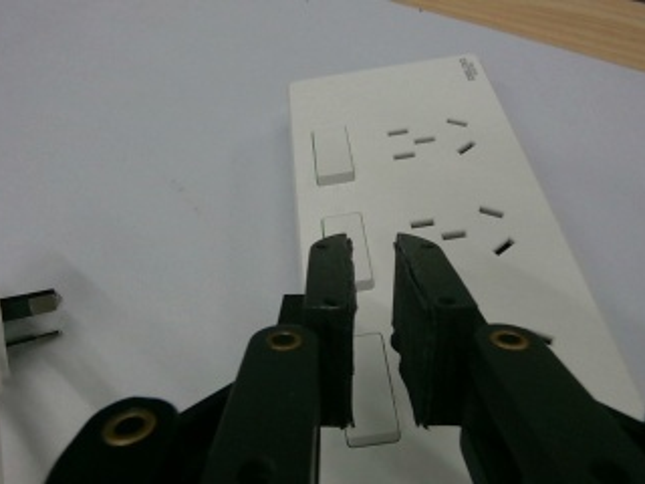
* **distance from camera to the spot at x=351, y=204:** 6 inches
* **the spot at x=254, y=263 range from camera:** 7 inches
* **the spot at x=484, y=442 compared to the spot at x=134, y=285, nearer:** the spot at x=484, y=442
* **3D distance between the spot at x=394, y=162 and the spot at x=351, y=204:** 1 inch
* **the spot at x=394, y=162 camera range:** 6 inches
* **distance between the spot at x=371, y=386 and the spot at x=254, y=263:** 3 inches
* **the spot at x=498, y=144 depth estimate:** 6 inches
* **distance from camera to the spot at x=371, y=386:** 5 inches
